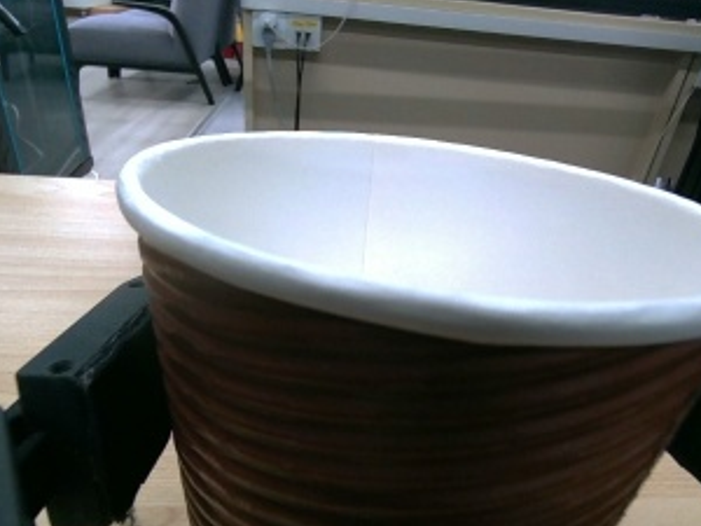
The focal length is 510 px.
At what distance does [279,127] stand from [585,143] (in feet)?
2.932

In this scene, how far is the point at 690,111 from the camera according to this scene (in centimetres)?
139.7

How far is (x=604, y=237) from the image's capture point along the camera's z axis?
9.7 centimetres

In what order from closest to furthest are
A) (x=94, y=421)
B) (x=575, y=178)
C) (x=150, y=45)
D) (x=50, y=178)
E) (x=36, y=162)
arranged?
(x=94, y=421)
(x=575, y=178)
(x=50, y=178)
(x=36, y=162)
(x=150, y=45)

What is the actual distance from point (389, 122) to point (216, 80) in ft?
7.960

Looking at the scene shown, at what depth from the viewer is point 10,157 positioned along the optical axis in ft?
4.386

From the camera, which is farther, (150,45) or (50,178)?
(150,45)

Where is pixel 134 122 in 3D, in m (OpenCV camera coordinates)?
(-1.117, -0.727, 2.649)

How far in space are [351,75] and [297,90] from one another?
0.488 feet

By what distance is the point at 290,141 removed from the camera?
113 mm

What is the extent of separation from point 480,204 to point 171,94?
3469 mm

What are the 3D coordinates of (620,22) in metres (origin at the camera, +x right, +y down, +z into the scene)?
(0.697, -0.621, 1.284)

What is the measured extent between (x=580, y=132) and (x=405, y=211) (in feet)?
5.007

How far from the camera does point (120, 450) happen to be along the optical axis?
0.071m

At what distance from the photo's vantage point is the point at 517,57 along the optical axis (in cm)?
134.7

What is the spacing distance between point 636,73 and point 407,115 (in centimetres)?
64.1

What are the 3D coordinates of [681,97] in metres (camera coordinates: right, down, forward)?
(0.917, -0.460, 1.375)

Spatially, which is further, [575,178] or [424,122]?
[424,122]

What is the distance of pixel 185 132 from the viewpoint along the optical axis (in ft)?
8.501

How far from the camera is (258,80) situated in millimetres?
1349

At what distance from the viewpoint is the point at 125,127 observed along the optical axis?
2559mm

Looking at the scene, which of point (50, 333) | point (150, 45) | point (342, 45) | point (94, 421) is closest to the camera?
point (94, 421)

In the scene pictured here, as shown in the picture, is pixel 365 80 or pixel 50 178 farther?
pixel 365 80
